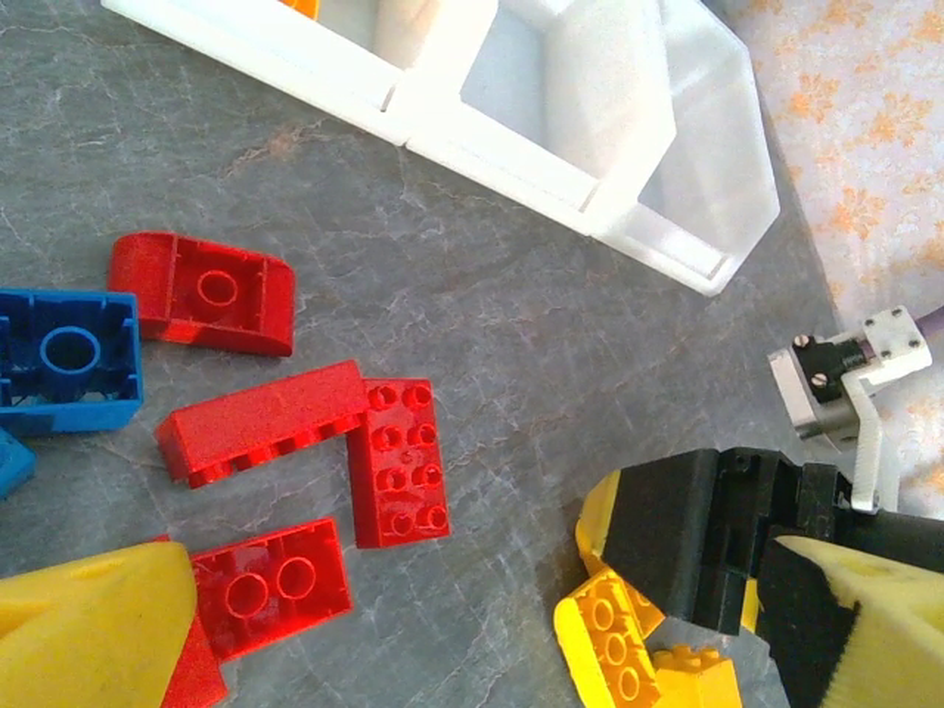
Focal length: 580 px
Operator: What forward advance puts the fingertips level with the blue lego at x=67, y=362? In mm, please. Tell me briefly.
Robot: Around 70 mm to go.
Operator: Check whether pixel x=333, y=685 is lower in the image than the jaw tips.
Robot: Yes.
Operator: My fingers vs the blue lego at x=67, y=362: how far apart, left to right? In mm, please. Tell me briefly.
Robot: 111 mm to the left, roughly.
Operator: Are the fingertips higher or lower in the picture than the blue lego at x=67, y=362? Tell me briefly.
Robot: In the picture, the fingertips appear lower than the blue lego at x=67, y=362.
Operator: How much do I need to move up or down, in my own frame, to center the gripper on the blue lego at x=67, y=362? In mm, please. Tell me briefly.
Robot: 2 mm up in the wrist view.
